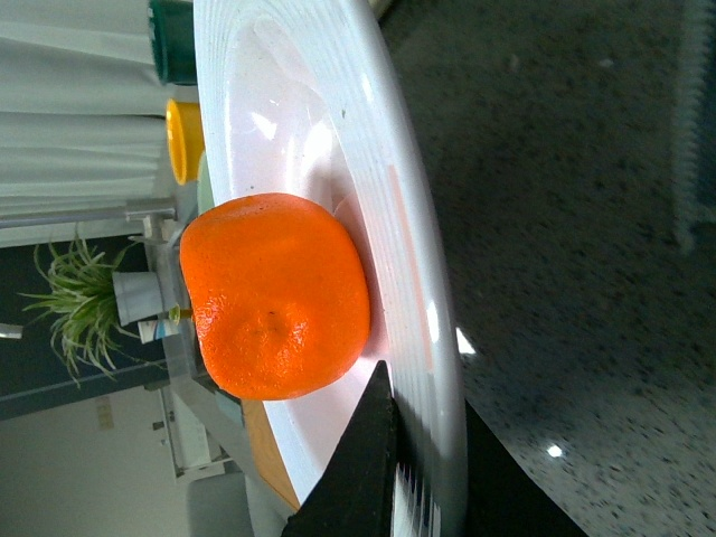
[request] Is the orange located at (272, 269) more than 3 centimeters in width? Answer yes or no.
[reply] Yes
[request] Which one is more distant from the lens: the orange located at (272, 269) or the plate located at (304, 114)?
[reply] The plate
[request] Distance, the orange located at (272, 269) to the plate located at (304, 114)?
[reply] 6.6 centimeters
